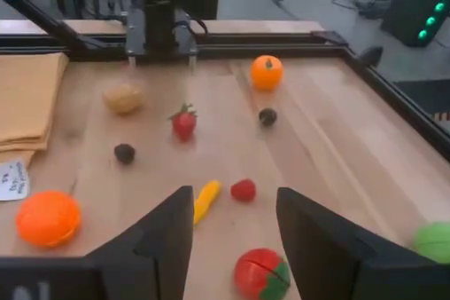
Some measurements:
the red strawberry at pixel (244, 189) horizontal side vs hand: right
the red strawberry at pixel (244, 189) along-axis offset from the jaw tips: 18 cm
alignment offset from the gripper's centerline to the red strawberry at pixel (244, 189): 3 cm to the right and 8 cm down
